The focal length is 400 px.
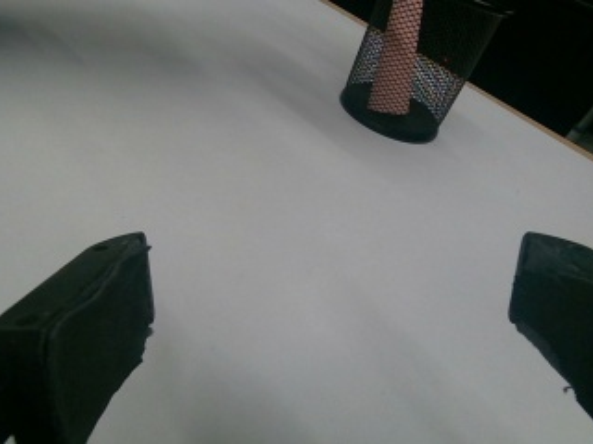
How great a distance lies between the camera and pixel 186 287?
0.497 feet

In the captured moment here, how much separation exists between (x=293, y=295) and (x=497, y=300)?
10.5cm

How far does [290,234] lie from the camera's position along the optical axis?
0.189 m

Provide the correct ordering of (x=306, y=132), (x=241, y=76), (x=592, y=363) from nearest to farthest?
(x=592, y=363)
(x=306, y=132)
(x=241, y=76)

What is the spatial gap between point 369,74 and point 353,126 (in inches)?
1.48

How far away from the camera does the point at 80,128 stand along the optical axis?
0.202 metres

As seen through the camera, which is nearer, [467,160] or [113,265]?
[113,265]

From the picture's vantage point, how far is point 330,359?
146mm

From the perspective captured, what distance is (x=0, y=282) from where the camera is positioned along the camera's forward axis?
13.2 centimetres

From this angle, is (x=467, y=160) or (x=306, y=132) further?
(x=467, y=160)

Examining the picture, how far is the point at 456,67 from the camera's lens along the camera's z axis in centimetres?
26.7

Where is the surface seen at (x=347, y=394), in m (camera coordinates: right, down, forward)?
(0.018, 0.060, 0.138)

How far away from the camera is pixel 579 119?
1.401 m

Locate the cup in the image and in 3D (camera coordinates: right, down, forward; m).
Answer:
(406, 78), at (0.075, -0.097, 0.271)

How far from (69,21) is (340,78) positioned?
213mm

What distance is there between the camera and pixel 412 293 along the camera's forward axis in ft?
0.602

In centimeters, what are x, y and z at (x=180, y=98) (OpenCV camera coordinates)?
(-7.2, -7.7, 25.1)

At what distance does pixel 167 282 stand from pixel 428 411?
10.5 centimetres
